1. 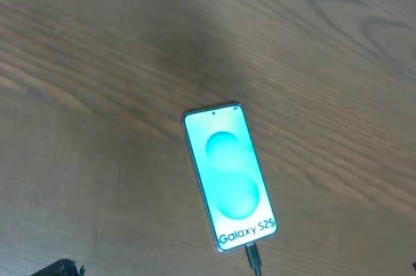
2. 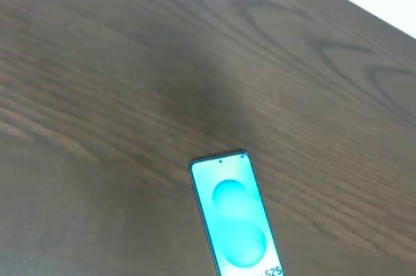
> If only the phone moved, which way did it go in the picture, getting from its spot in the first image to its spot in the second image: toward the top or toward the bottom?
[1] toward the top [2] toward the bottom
[2] toward the bottom
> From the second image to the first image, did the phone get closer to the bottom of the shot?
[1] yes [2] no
[2] no
